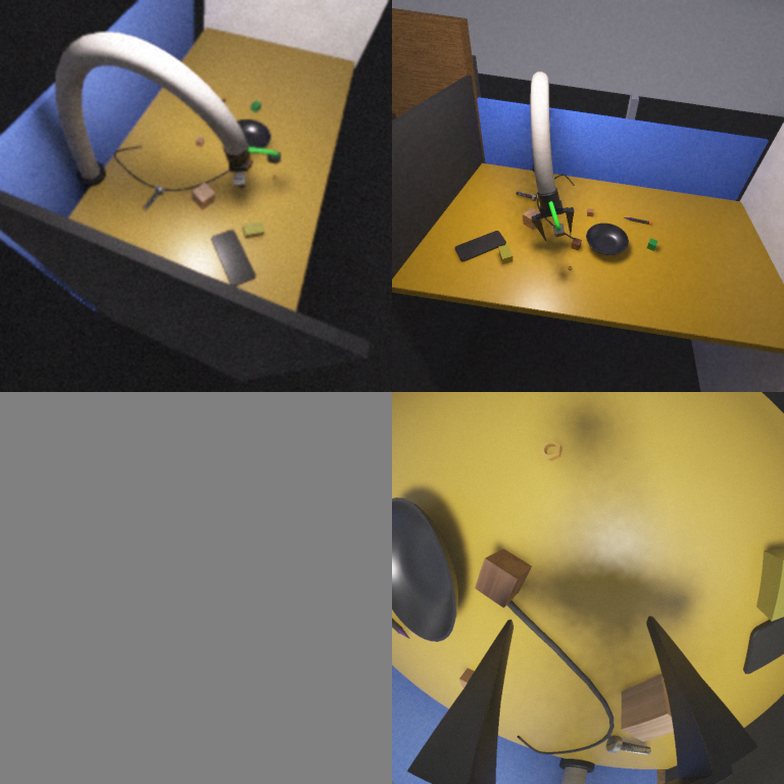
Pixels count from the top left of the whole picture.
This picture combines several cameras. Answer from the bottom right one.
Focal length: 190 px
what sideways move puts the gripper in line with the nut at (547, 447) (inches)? left: 0.9in
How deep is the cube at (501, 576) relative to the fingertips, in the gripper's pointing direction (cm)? roughly 2.6cm
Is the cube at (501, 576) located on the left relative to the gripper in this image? yep
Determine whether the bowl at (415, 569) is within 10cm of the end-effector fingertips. nope
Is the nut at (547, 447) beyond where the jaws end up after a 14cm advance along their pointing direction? nope
